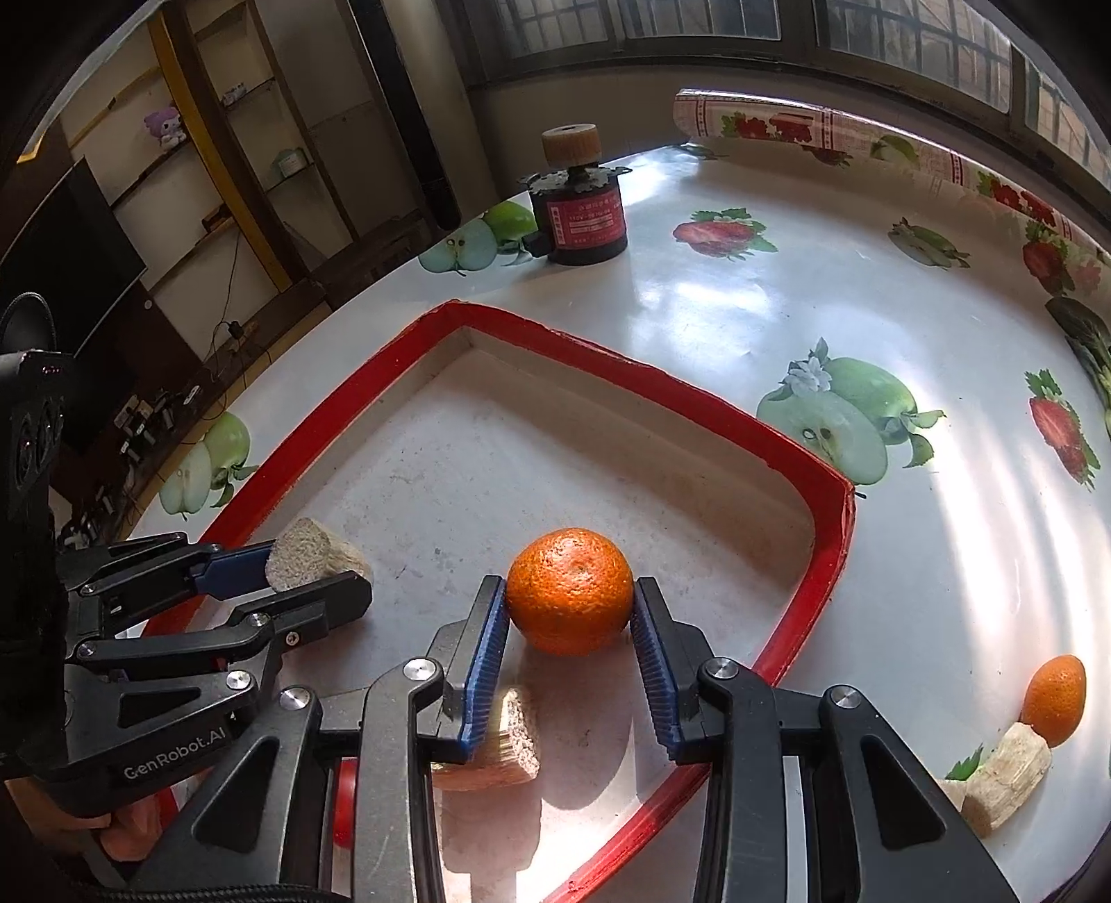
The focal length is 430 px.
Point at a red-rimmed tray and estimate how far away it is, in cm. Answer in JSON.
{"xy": [638, 393], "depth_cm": 15.7}
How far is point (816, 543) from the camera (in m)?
0.12
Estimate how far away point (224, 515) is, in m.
0.16
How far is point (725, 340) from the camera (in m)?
0.19
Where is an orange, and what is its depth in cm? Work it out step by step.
Position in the image: (569, 587)
Endpoints: (506, 591), (632, 591)
Span in the image = 632 - 506 = 126 px
Actual span ≈ 3.4 cm
Depth = focal length * actual span / span in the image = 430 * 3.4 / 126 = 11.6 cm
